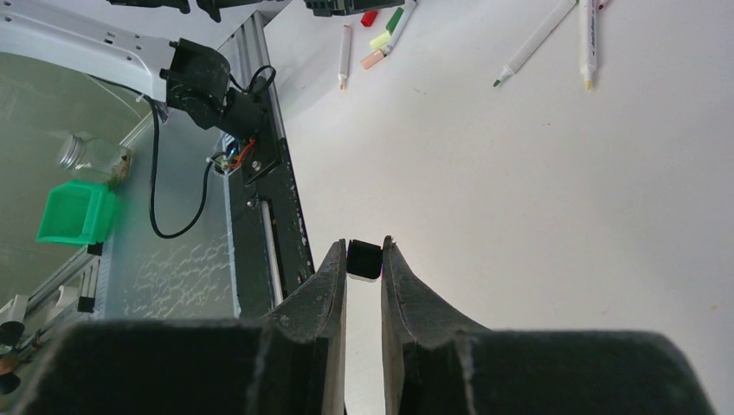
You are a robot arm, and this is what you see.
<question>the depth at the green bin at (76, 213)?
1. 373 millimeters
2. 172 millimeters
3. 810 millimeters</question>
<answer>3. 810 millimeters</answer>
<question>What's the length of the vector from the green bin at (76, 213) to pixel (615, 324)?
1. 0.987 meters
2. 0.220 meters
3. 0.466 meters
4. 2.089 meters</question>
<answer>1. 0.987 meters</answer>
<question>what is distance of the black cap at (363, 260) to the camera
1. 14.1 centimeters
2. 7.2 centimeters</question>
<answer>1. 14.1 centimeters</answer>
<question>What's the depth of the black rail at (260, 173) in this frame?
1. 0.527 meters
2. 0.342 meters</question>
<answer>1. 0.527 meters</answer>
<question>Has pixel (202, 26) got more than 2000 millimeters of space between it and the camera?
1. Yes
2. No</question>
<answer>2. No</answer>
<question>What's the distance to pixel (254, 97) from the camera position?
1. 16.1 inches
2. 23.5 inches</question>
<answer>2. 23.5 inches</answer>
